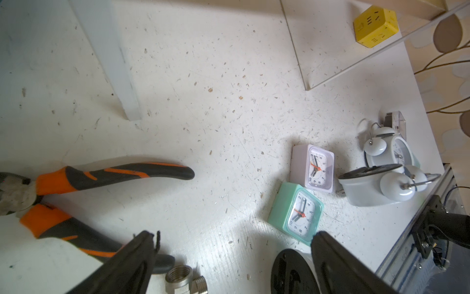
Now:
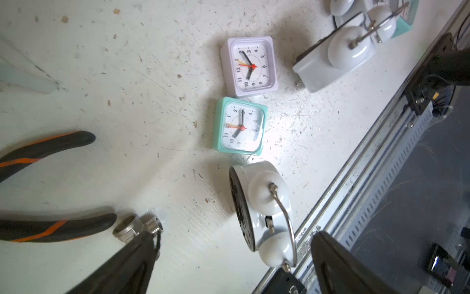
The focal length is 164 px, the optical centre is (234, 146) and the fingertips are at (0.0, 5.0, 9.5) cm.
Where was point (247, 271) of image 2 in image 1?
out of view
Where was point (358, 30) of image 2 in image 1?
[407, 178]
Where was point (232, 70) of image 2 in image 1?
[306, 166]
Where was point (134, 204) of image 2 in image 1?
[188, 253]
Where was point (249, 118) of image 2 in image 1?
[307, 208]
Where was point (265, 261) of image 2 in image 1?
out of view
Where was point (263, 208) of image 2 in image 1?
out of view
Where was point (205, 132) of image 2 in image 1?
[266, 205]
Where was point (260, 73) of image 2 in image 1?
[320, 175]
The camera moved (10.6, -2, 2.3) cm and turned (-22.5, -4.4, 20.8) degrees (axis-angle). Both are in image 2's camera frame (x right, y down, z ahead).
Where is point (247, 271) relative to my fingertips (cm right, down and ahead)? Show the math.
In image 1: out of view, so can't triangulate
Estimated depth ≈ 24.1 cm
Right of the camera ≈ 1.9 cm
Down from the camera ≈ 17.2 cm
Offset = (right, down, depth) - fingertips = (1.9, 17.2, 24.1) - (0.0, 5.0, 9.5) = (1.9, 12.2, 14.6) cm
Between the fingers? no
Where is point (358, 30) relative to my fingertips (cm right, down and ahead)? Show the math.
In image 1: (407, 178)
Lens distortion: small
Corrected for the turn = (407, 178) rotated by (22.5, 4.4, -20.8) degrees = (440, 35)
Parallax in x = 440 - 358 = 82 px
Pixels from centre = 440 - 234 = 206 px
Depth = (focal length * move right - pixels from centre * move ahead) / parallax = (164 * 10.6 - 206 * 2.3) / 82 = (1738.4 - 473.8) / 82 = 1264.6 / 82 = 15.4 cm
Right of the camera ≈ 11.7 cm
Down from the camera ≈ -10.2 cm
Offset = (right, down, depth) - fingertips = (11.7, -10.2, 15.4) - (0.0, 5.0, 9.5) = (11.7, -15.2, 5.9) cm
Between the fingers? no
